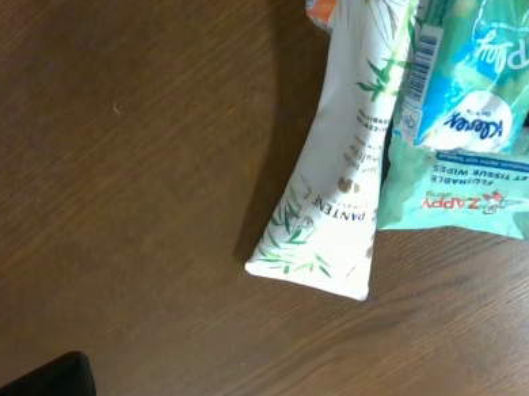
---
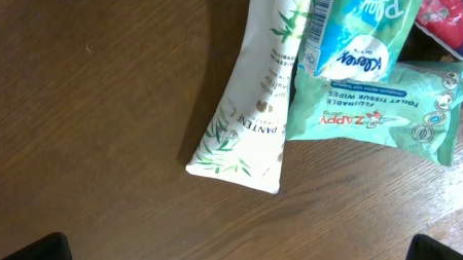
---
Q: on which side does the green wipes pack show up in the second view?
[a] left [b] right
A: b
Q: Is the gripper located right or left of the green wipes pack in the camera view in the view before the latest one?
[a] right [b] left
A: b
